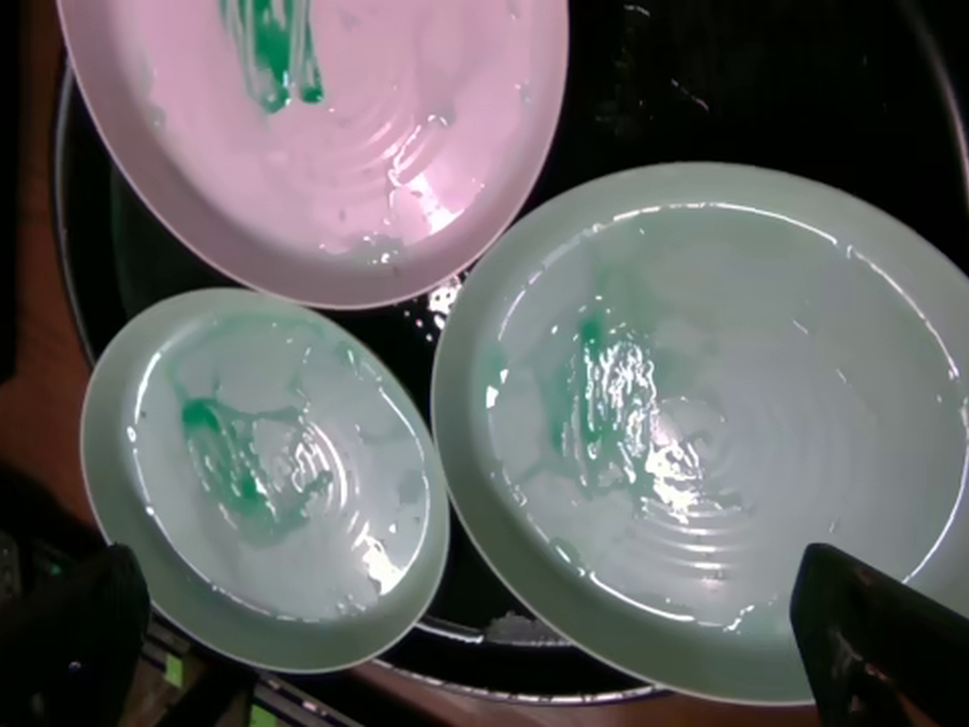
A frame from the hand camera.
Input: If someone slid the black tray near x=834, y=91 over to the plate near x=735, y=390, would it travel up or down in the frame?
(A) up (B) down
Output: (B)
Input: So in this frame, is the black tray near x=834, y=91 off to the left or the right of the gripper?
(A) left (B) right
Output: (B)
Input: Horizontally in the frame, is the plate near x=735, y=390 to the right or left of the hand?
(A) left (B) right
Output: (B)
